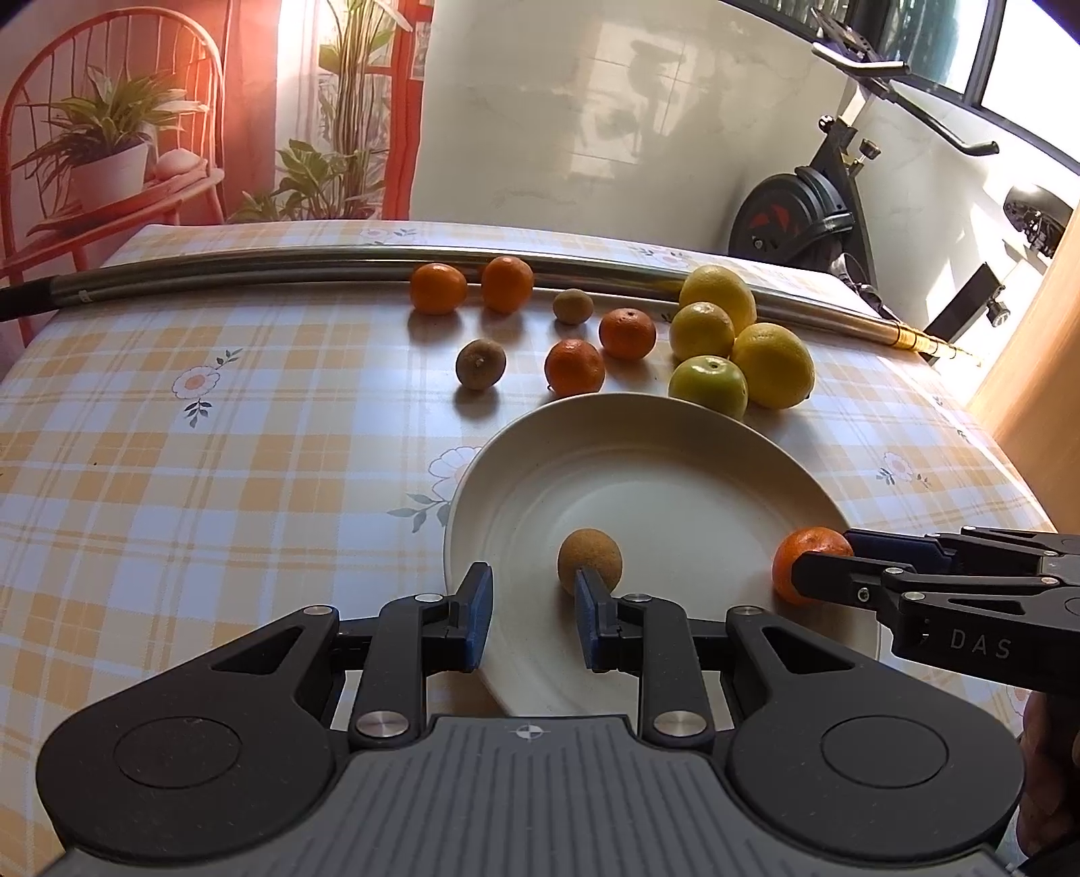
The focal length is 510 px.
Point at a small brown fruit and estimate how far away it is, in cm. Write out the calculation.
Position in the image: (481, 360)
Edge pixels: (461, 383), (500, 344)
Size in the image = √((500 - 461)² + (383 - 344)²) = 55 px
Physical size ≈ 3.0 cm
Depth = focal length · physical size / size in the image = 510 · 3.0 / 55 = 27.8 cm
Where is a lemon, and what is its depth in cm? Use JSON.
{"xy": [770, 354], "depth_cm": 29.4}
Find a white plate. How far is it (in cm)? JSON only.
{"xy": [695, 498], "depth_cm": 24.7}
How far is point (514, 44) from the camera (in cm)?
99.6
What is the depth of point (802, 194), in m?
1.062
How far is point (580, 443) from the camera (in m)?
0.251
